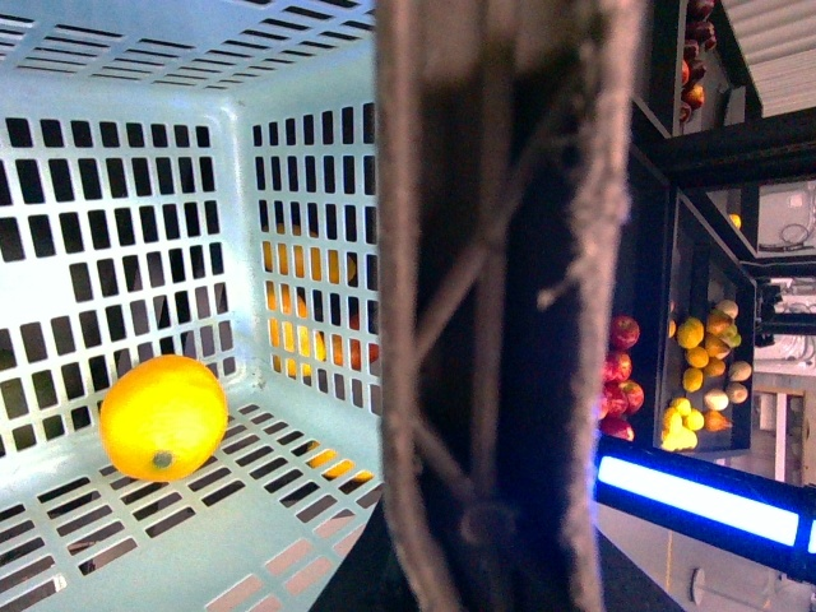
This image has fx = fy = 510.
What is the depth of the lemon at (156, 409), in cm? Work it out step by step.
Physical span ≈ 6.5 cm
Edges: (130, 369), (197, 469)
Span in the image = √((197 - 130)² + (469 - 369)²) = 120 px
Depth = focal length · physical span / span in the image = 510 · 6.5 / 120 = 27.6 cm
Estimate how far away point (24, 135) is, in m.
0.243
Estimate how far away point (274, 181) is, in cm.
31.4
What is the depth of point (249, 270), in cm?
34.2
